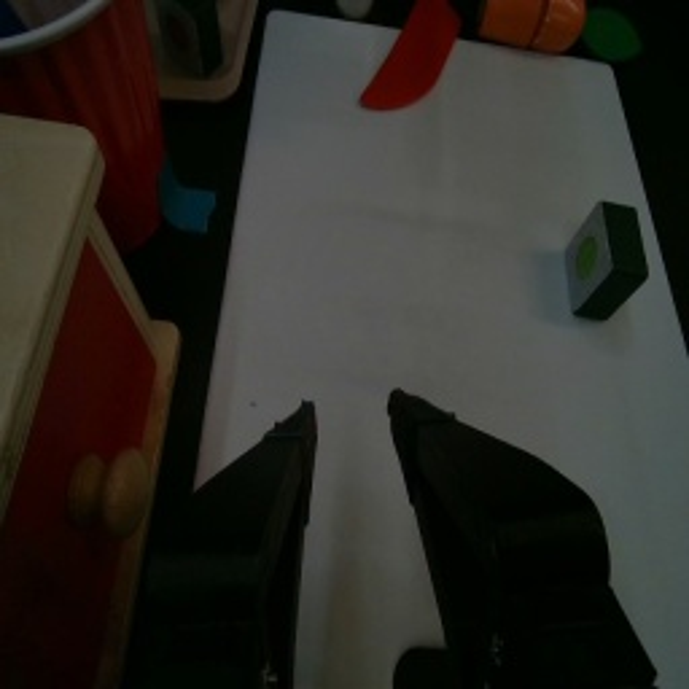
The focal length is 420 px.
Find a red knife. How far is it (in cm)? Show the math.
Location: (413, 55)
Endpoints: (393, 46), (439, 74)
Size in pixels = sqrt((439 - 393)**2 + (74 - 46)**2) = 54 px
True size ~ 3.7 cm
Depth = focal length * true size / size in pixels = 420 * 3.7 / 54 = 28.8 cm
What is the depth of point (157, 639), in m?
0.069
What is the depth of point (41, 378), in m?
0.106
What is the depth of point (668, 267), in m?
0.255
